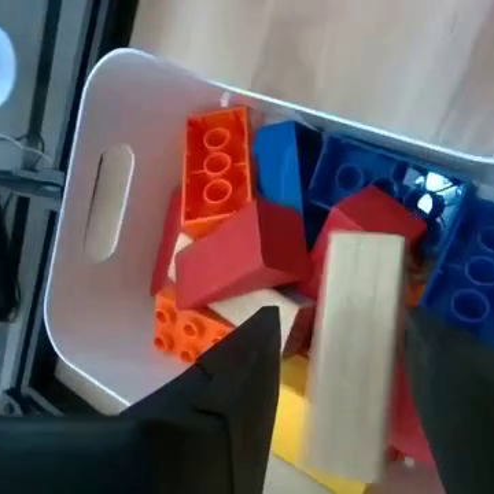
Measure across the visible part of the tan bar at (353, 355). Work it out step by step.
True size ≈ 2.5 cm
Opposite edges: (312, 351), (394, 360)
Apparent size = √((394 − 312)² + (360 − 351)²) = 82 px
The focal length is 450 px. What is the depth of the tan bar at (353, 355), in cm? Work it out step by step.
Distance from the camera = focal length × true size ÷ apparent size = 450 × 2.5 ÷ 82 = 13.7 cm
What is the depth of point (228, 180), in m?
0.202
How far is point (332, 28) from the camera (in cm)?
21.7
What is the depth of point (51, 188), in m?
0.282
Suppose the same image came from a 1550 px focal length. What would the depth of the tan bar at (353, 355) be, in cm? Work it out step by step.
Distance from the camera = focal length × true size ÷ apparent size = 1550 × 2.5 ÷ 82 = 47.3 cm
